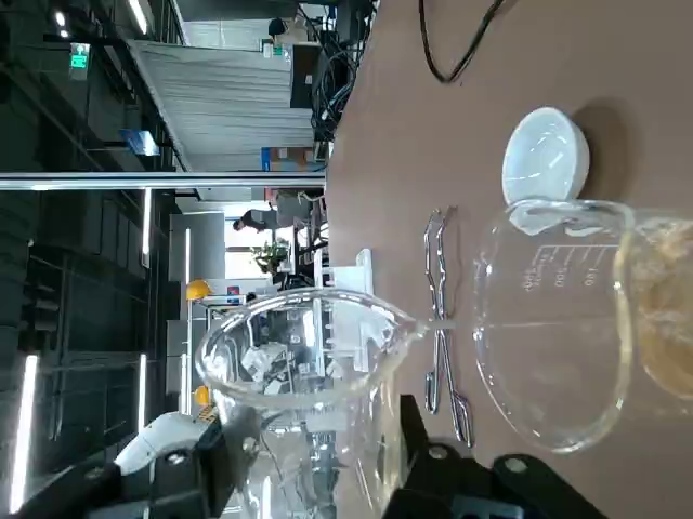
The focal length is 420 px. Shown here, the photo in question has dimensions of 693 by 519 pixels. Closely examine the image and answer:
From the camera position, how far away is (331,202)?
1194 millimetres

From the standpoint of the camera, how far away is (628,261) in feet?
0.352

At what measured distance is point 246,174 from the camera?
4.227 ft

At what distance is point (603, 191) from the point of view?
22.7 centimetres

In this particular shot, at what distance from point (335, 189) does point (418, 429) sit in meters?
1.053

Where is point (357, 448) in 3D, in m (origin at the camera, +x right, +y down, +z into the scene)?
(0.003, 0.051, 0.114)

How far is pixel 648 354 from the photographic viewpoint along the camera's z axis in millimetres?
173

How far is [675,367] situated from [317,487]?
0.505 feet

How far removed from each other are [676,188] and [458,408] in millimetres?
291

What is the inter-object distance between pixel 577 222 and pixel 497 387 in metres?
0.072

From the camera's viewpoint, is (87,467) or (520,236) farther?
(520,236)

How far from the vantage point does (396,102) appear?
585 mm

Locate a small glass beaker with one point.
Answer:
(292, 367)

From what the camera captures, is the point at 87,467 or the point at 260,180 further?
the point at 260,180

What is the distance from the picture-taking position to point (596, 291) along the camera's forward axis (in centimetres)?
16.7

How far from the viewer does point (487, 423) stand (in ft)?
1.173

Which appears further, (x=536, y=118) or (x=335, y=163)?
(x=335, y=163)

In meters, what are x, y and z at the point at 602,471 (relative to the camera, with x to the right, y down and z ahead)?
(0.142, 0.118, 0.232)
